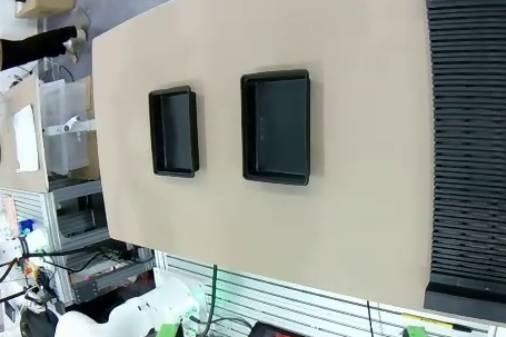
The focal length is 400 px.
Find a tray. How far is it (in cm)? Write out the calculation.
Position in the image: (276, 97)
Edge pixels: (275, 71), (275, 182)
Size in the image = 182 − 71 = 111 px
Physical size ≈ 19.2 cm
Distance from the camera = focal length × physical size / size in the image = 400 × 19.2 / 111 = 69.2 cm
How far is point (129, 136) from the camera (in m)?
0.951
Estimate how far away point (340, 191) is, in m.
0.650
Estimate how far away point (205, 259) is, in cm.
88.7
